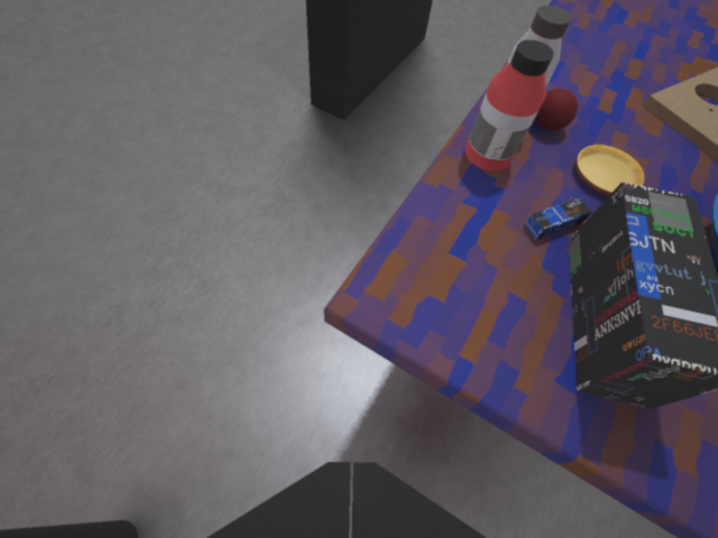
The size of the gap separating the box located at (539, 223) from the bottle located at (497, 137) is 3 inches.
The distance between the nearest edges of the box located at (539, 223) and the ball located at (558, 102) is 4 inches.
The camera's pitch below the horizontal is 59°.
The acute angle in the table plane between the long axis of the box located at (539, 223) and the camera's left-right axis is 24°.
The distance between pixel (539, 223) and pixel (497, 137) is 4 inches.
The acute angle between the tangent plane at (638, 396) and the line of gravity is 0°.
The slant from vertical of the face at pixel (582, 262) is 0°.
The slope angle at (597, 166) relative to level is 0°.
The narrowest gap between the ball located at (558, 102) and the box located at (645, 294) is 5 inches.
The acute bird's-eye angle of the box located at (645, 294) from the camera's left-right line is 77°.
